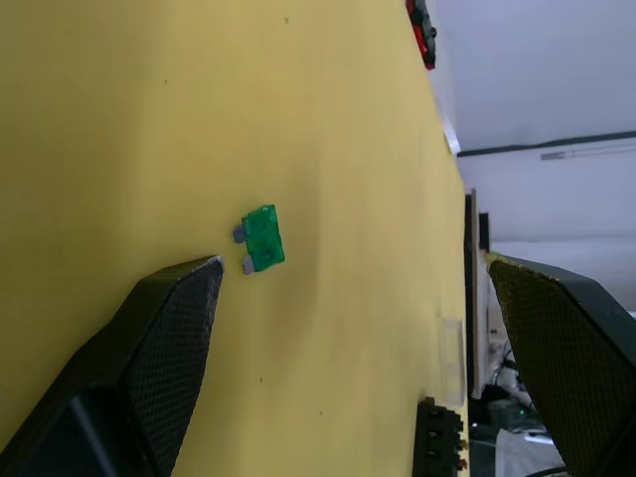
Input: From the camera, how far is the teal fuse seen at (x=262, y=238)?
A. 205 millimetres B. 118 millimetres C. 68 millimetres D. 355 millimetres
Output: B
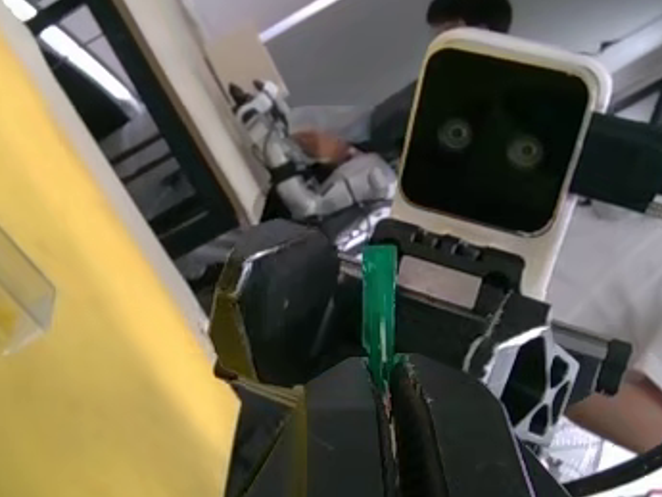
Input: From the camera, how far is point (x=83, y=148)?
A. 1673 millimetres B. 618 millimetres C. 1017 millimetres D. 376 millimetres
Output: B
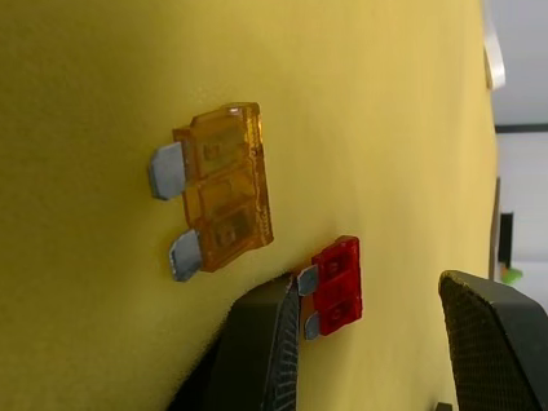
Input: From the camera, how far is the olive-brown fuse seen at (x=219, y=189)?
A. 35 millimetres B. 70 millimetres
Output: B
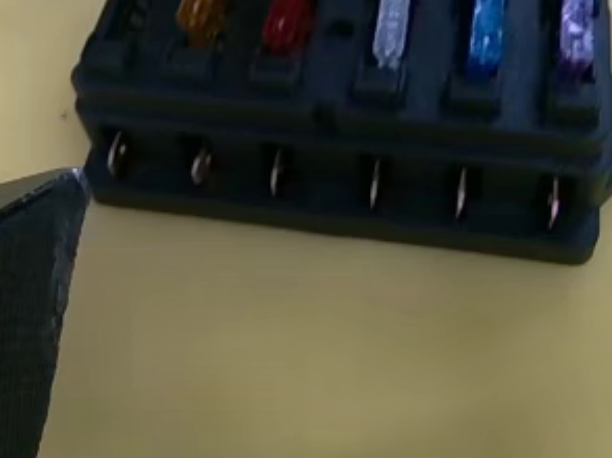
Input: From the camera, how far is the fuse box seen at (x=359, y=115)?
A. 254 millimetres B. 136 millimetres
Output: B
